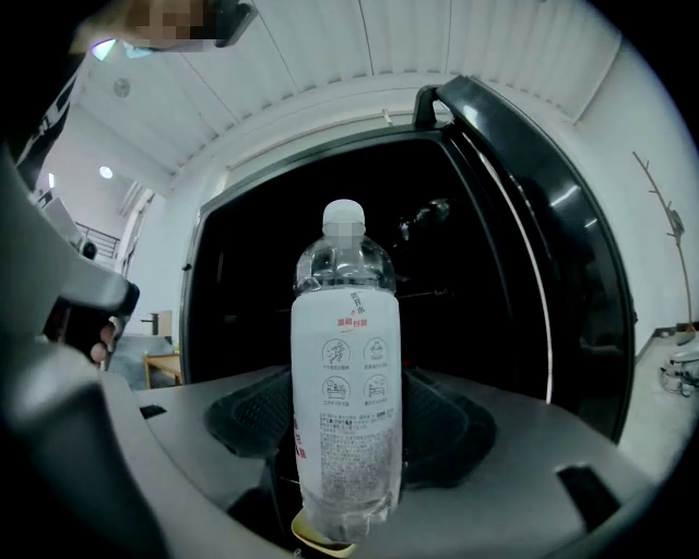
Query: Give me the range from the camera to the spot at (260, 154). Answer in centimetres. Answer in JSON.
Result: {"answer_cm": 138.6}
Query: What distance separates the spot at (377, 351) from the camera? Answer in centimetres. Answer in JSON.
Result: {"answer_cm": 6.6}
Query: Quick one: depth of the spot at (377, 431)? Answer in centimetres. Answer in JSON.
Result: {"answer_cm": 5.7}
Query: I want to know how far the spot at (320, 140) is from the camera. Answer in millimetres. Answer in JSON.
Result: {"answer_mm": 1237}
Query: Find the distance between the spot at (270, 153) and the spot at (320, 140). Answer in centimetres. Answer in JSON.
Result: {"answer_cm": 55.9}
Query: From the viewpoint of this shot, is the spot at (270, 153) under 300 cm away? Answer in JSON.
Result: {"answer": true}
